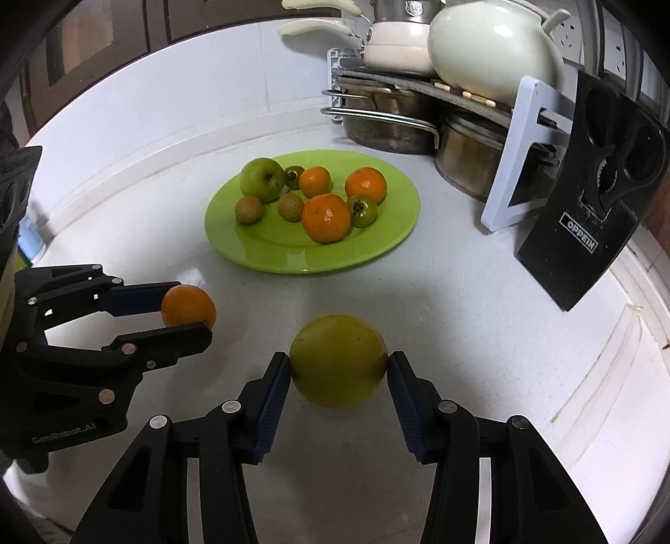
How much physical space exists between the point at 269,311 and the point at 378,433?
0.114 metres

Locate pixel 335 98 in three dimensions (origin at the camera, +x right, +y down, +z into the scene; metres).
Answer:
(-0.006, -0.365, 0.399)

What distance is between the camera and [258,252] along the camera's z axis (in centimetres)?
20.2

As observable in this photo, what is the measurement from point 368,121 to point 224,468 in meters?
0.412

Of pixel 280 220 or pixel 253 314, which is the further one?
pixel 280 220

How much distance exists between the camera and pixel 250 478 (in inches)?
4.46

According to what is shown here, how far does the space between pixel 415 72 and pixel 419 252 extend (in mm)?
248

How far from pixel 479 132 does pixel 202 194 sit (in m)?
0.354

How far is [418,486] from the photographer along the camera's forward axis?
4.31 inches

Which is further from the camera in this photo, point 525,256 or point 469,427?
point 525,256

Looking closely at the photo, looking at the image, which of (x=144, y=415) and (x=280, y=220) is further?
(x=280, y=220)

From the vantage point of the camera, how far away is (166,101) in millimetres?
296

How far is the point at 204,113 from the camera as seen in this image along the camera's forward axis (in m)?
0.353

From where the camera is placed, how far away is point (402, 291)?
0.195 metres

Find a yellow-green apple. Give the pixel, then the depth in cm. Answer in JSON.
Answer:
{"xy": [338, 361], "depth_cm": 11.1}

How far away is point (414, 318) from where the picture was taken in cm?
18.0

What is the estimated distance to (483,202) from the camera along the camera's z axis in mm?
278

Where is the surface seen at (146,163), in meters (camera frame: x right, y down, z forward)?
(-0.373, -0.241, 0.354)
